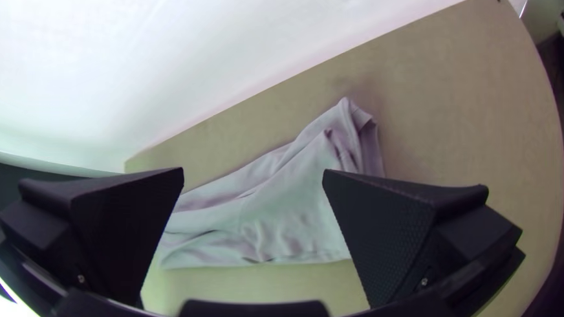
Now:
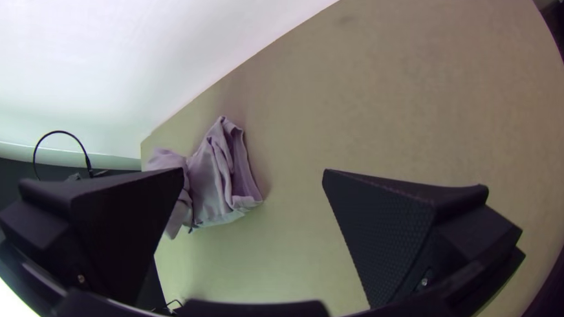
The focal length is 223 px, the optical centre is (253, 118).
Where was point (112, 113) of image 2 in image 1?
[95, 137]
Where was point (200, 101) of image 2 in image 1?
[184, 137]
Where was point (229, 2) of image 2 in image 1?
[214, 48]
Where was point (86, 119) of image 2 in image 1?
[70, 139]
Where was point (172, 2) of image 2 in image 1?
[151, 46]
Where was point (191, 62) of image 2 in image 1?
[174, 100]
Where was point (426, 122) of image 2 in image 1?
hidden
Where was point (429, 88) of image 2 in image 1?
[420, 170]
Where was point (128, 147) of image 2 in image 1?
[111, 164]
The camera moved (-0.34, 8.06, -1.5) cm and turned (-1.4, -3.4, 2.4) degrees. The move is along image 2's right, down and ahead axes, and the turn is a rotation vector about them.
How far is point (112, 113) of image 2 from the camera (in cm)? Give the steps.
Match in image 1: (95, 137)
Lens distortion: too large to triangulate
Depth ≈ 60.8 cm
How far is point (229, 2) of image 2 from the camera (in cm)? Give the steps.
Match in image 1: (214, 48)
Lens distortion: too large to triangulate
Depth ≈ 32.6 cm
